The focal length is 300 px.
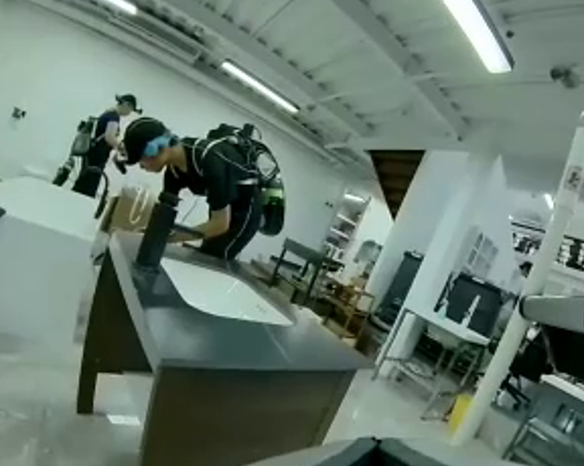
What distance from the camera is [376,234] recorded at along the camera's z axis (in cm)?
473.8

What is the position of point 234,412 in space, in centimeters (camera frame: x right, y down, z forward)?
(-11.9, 31.9, 50.7)

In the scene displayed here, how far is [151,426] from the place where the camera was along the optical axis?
0.420 metres

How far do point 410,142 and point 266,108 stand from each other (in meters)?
2.352

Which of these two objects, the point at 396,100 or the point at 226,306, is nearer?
the point at 226,306

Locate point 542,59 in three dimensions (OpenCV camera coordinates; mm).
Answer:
(1731, -1406, 1704)

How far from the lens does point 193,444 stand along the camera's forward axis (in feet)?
1.539

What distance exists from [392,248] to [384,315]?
835 millimetres

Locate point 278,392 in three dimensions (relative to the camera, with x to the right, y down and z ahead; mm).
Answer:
(-37, 308, 557)

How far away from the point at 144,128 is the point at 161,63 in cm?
382.9

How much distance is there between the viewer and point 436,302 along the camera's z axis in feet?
8.901

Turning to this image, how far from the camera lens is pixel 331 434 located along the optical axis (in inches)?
56.22

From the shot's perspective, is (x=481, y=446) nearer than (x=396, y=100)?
Yes

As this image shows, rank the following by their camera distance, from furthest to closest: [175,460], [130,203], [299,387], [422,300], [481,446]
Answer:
[130,203], [422,300], [481,446], [299,387], [175,460]

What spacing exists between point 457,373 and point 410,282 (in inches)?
48.63

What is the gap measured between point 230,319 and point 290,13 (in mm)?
3261

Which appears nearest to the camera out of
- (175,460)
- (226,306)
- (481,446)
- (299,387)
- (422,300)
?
(175,460)

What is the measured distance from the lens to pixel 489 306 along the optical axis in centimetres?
243.9

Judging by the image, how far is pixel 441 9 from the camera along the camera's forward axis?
192.2 cm

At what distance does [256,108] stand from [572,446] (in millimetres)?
5605

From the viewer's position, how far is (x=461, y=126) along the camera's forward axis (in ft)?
9.991

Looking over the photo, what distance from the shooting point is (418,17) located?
6.936ft

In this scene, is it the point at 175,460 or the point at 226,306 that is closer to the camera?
the point at 175,460
